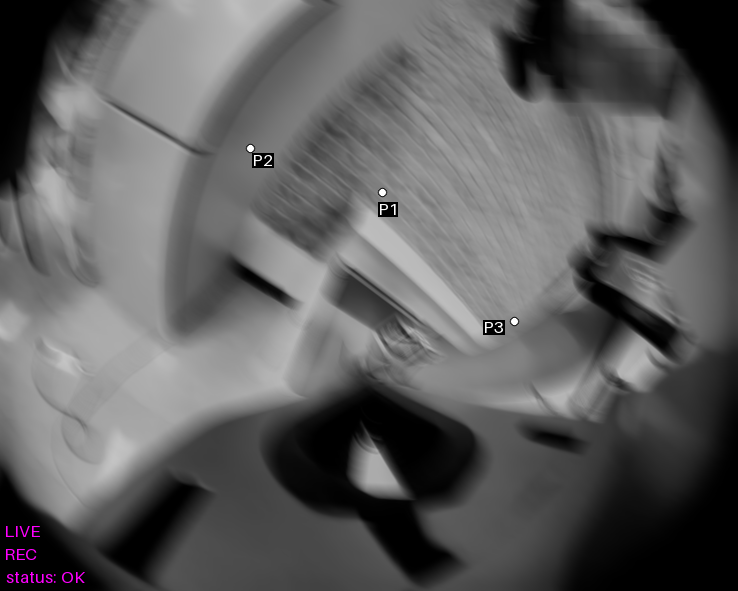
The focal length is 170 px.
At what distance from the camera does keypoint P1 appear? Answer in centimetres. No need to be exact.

around 76cm

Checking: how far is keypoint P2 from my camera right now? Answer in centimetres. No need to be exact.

around 33cm

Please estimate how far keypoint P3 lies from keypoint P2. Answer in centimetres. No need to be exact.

around 207cm

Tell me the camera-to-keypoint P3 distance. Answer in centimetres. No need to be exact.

around 134cm

